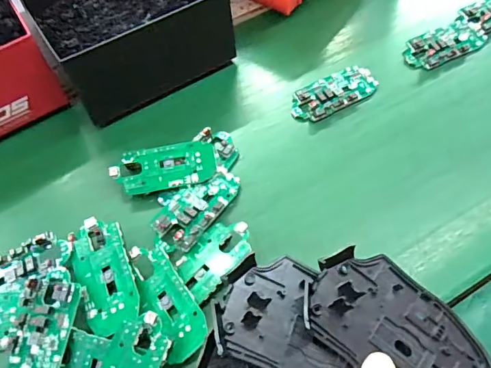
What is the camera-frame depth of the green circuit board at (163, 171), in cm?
41.4
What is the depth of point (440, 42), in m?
0.48
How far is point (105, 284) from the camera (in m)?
0.35
